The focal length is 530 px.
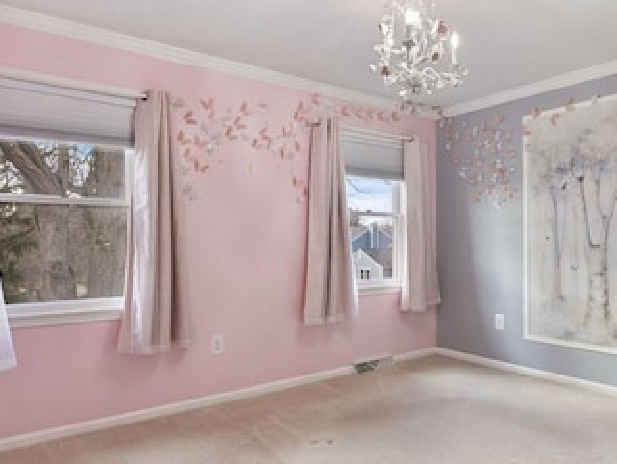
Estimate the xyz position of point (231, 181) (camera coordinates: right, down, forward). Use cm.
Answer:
(-50, -34, 369)

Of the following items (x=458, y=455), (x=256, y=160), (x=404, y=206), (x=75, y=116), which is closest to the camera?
(x=458, y=455)

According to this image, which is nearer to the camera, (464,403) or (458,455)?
(458,455)

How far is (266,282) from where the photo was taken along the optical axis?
12.7 feet

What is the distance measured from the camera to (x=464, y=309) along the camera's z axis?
4.56 meters

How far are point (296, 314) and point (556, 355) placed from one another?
1974 millimetres

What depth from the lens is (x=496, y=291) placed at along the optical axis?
426 centimetres

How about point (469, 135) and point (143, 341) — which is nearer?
point (143, 341)

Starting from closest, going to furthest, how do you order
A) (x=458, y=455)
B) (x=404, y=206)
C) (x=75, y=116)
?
1. (x=458, y=455)
2. (x=75, y=116)
3. (x=404, y=206)

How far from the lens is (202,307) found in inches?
141

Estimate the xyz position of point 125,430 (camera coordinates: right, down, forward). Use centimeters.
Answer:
(-102, 113, 324)

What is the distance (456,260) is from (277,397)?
1981 mm

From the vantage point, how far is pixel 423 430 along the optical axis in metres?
3.01

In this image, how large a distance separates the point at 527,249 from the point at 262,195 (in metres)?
2.08

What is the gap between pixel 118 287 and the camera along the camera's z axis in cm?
342

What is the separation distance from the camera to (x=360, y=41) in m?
3.15

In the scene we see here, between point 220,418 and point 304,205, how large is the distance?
62.2 inches

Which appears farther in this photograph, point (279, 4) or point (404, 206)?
point (404, 206)

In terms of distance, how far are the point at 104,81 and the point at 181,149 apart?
571 millimetres

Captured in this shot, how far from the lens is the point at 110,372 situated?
10.8ft

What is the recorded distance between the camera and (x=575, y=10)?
260 centimetres

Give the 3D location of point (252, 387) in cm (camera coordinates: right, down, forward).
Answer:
(-36, 107, 378)

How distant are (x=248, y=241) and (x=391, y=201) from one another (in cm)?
150
